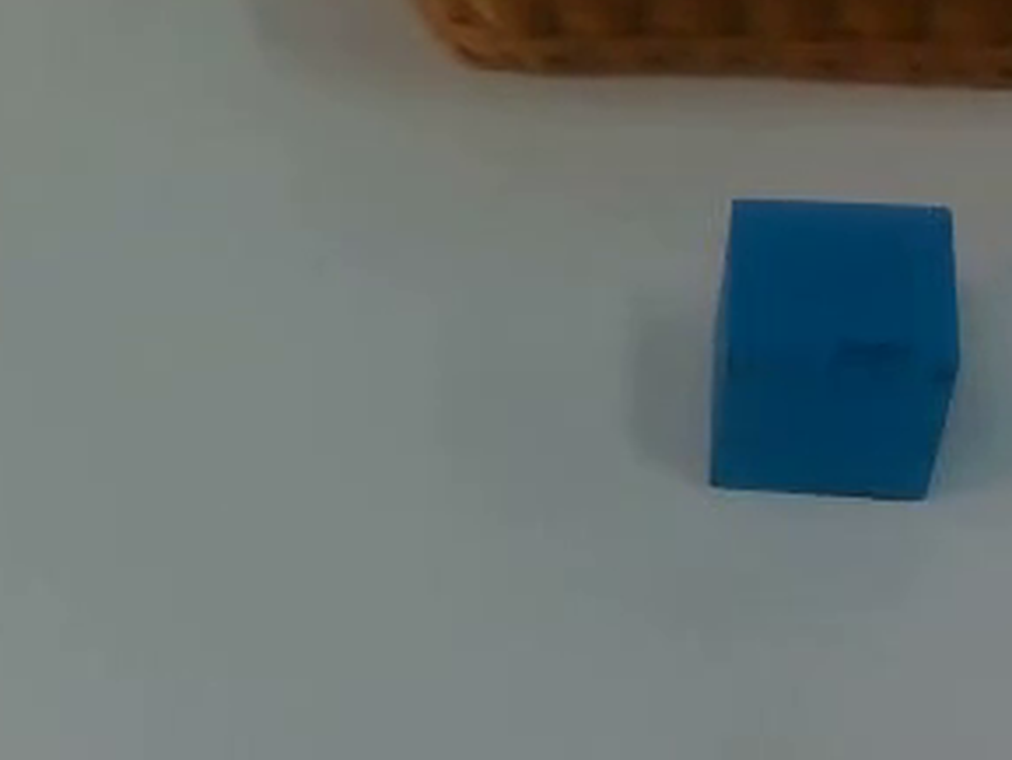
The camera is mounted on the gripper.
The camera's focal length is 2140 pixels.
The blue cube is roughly 5.0 cm across.
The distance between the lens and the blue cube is 47.2 cm.
